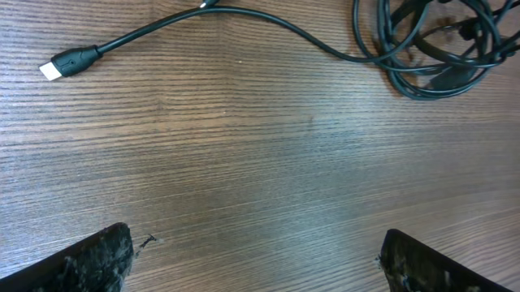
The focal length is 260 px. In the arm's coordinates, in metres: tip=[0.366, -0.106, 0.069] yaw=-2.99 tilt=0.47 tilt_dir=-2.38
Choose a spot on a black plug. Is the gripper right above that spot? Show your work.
Black plug: pixel (69, 62)
Where the gripper would land: (209, 175)
Offset right in the picture ≈ -0.067 m
Offset up in the picture ≈ 0.066 m
Picture right, in the arm's axes = (cos(yaw), sin(yaw)) = (cos(-2.99), sin(-2.99)) = (-0.989, -0.151)
Picture up, in the arm's axes = (-sin(yaw), cos(yaw)) = (0.151, -0.989)
Move = offset right · picture right + offset up · picture up = -0.067 · (-0.989, -0.151) + 0.066 · (0.151, -0.989) = (0.076, -0.055) m
Target = tip + move = (0.366, -0.106) + (0.076, -0.055) = (0.442, -0.161) m
Length of the move = √(0.076² + (-0.055)²) = 0.094 m
Lined up (within 0.02 m)? 0.094 ≥ 0.02, so no
